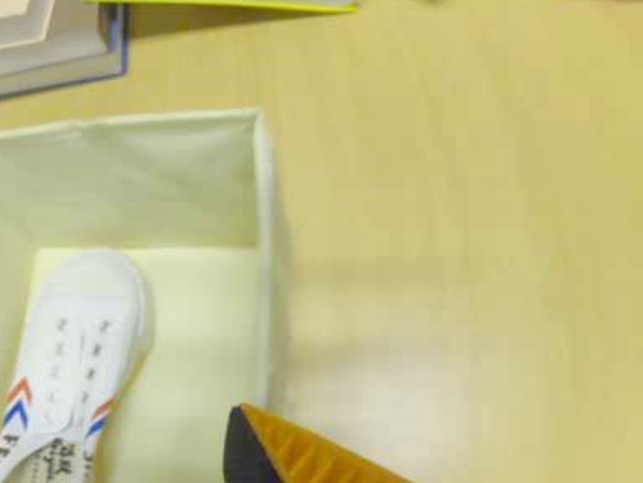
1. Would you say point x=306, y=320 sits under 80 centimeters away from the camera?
Yes
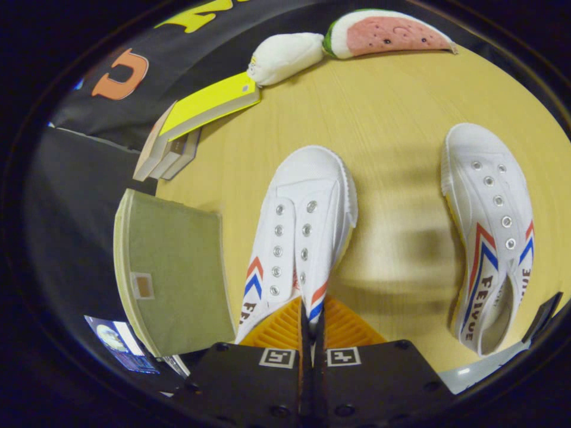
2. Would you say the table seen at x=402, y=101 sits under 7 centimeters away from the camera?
No
